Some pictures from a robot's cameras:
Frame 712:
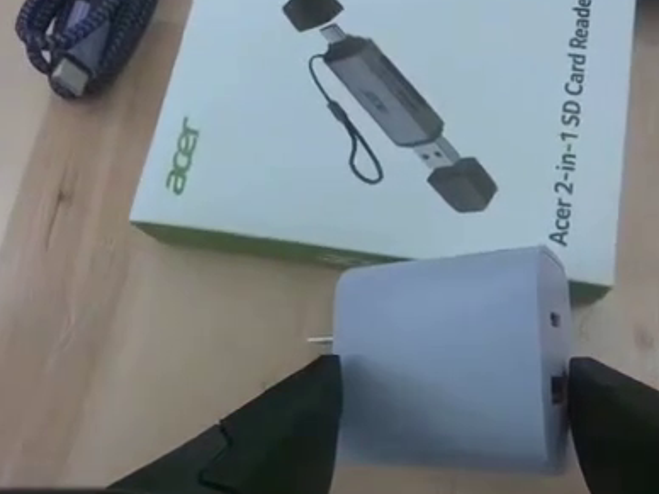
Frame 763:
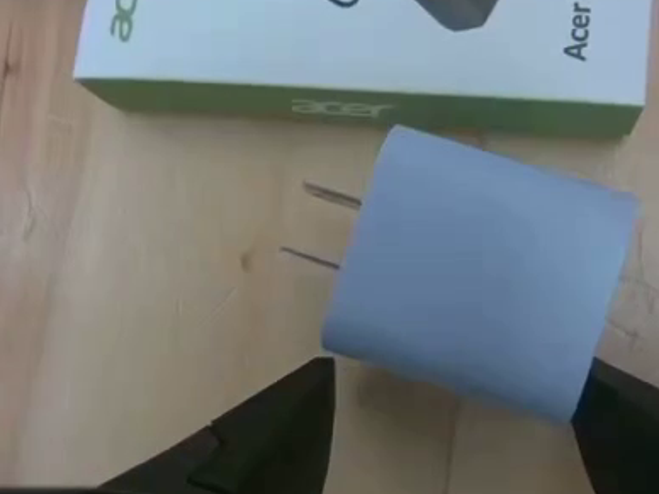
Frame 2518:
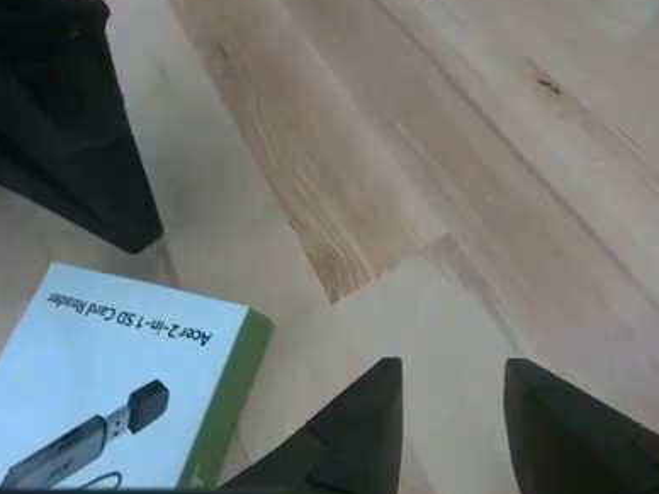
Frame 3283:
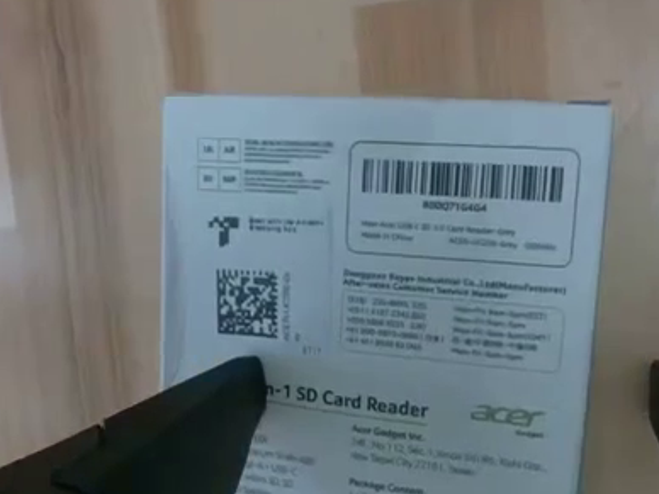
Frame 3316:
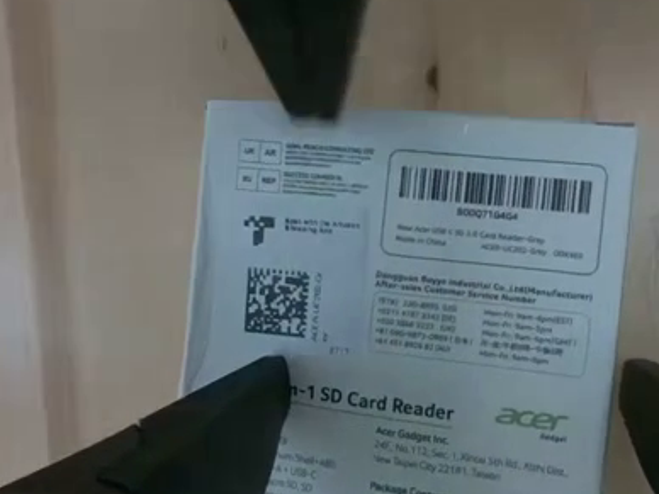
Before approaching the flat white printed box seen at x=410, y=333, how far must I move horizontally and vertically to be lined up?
Left by 0.9 cm / up by 0.9 cm

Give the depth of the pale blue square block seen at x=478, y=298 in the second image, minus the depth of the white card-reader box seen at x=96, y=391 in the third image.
-8.2 cm

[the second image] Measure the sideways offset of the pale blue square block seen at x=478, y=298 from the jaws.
Right by 0.1 cm

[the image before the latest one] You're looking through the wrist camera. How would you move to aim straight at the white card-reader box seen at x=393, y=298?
Left by 1.2 cm / up by 1.8 cm

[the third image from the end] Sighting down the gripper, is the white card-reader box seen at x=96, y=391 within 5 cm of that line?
No

